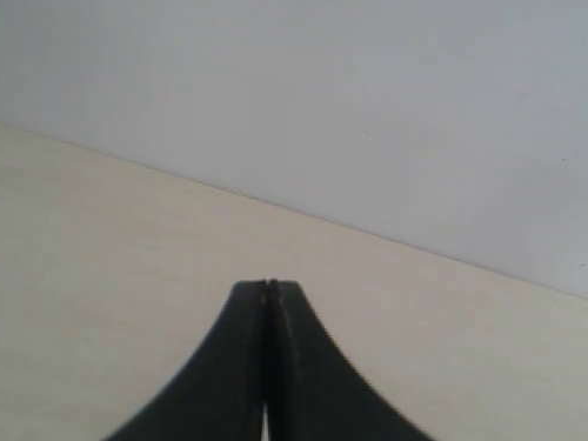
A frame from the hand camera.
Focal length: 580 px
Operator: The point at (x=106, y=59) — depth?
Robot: Approx. 60.9 centimetres
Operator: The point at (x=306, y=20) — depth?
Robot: Approx. 57.9 centimetres
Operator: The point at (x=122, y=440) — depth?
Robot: Approx. 6.6 centimetres
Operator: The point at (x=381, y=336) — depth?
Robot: Approx. 53.1 centimetres
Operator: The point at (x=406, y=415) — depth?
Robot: Approx. 45.3 centimetres
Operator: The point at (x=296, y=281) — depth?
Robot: Approx. 56.6 centimetres
